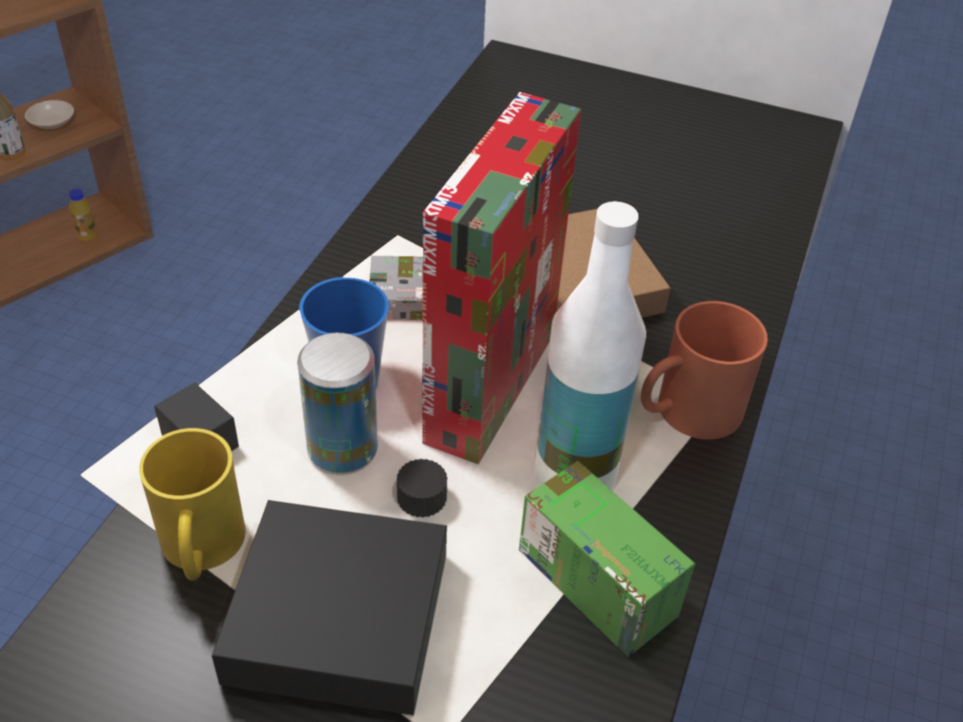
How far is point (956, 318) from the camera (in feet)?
8.248

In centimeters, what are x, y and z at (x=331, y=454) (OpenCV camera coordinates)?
(-13.5, 8.4, 96.5)

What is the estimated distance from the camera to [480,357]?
904 mm

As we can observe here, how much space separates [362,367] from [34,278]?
70.86 inches

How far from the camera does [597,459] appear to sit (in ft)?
3.036

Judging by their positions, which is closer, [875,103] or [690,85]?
[690,85]

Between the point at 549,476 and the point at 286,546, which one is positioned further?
the point at 549,476

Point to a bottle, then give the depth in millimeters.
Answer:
(593, 359), 840 millimeters

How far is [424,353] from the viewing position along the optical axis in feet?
3.051

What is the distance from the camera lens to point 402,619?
83.1 centimetres

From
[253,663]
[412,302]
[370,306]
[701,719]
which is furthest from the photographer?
[701,719]

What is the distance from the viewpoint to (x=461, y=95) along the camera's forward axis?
1.457m

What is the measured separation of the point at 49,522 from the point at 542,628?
141.0 cm

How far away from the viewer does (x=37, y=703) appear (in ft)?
2.690

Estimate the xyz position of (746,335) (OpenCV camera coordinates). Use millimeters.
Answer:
(252, -24, 1026)

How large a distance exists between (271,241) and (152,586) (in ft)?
5.880

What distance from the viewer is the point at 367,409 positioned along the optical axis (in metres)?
0.943

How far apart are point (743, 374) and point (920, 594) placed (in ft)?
3.993
